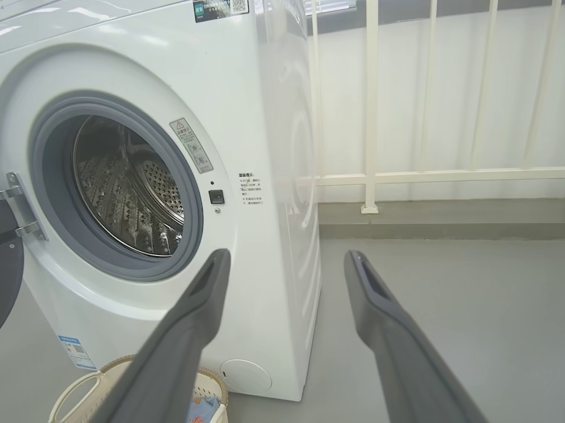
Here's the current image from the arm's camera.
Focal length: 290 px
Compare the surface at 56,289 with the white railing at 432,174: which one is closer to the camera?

the surface at 56,289

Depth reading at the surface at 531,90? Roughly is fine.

approx. 1072mm

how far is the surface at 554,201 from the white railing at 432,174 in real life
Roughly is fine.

approx. 528mm

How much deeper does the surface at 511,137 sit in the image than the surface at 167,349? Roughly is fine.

approx. 1077mm

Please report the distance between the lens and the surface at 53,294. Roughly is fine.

approx. 603mm

